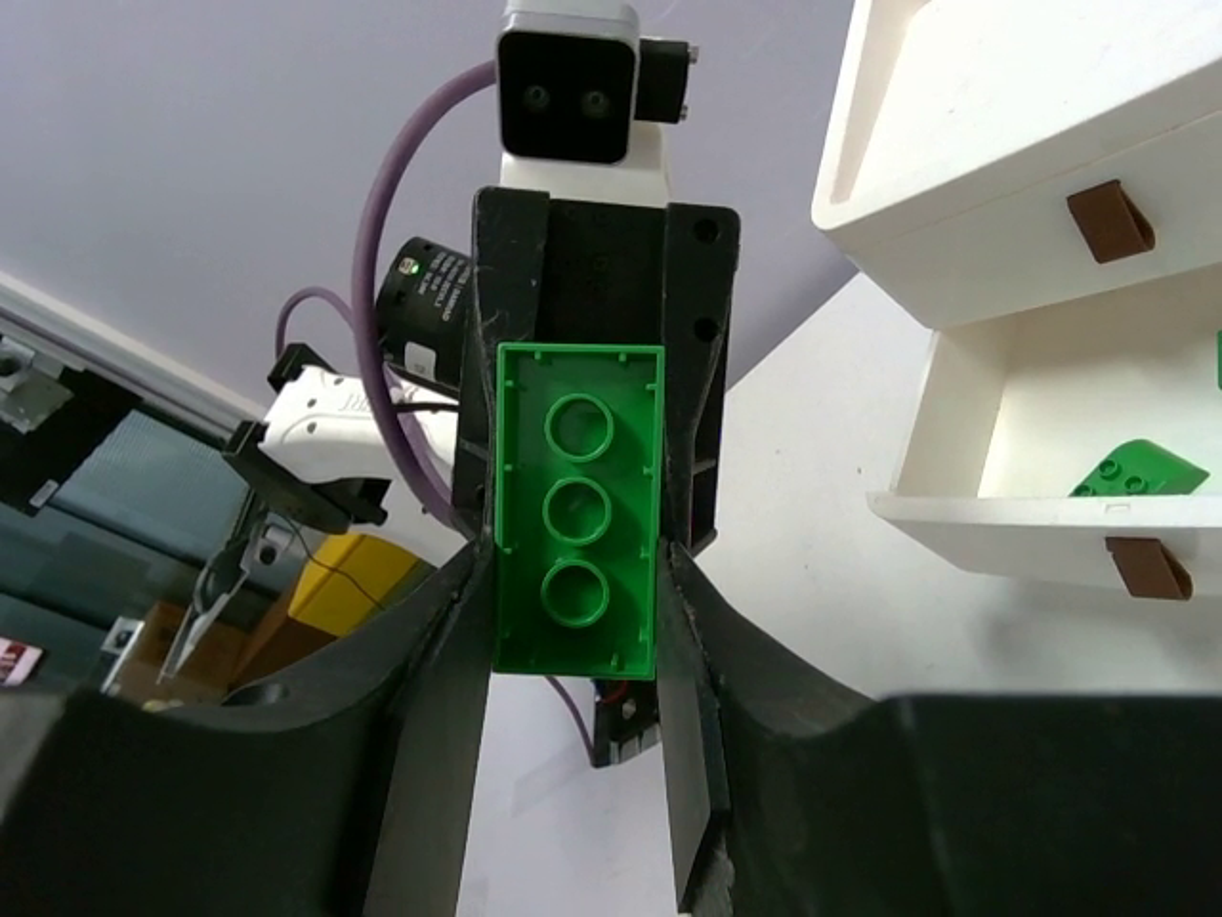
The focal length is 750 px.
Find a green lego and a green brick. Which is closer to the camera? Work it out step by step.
Green lego: pixel (1138, 467), depth ≈ 35.3 cm
Green brick: pixel (579, 405), depth ≈ 14.4 cm
Depths: 14.4 < 35.3
Closer: green brick
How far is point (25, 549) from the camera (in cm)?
349.0
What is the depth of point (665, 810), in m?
0.633
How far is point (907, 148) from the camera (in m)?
0.387
